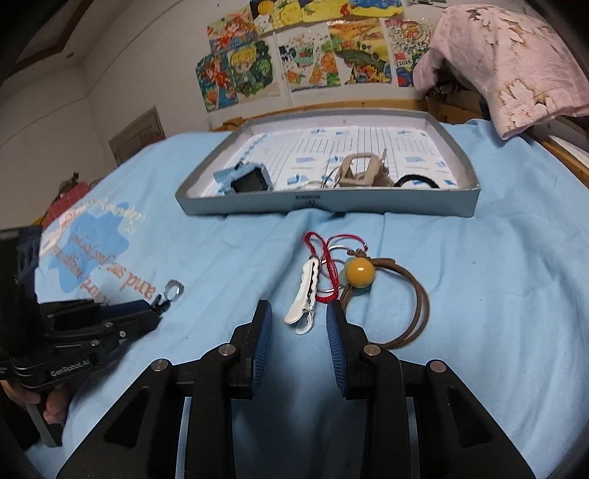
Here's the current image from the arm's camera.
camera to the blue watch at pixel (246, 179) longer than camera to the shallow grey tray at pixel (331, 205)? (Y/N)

Y

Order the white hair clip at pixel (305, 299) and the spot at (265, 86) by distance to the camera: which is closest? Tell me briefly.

The white hair clip at pixel (305, 299).

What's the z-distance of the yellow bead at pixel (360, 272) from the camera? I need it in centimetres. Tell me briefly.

Roughly 12.7 centimeters from the viewpoint.

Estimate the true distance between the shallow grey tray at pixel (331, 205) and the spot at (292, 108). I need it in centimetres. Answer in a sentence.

My estimate is 105.5 centimeters.

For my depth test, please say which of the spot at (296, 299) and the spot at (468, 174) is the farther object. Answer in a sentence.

The spot at (468, 174), it's more distant.

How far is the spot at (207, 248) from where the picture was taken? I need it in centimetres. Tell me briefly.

Depth: 20.8 centimeters.

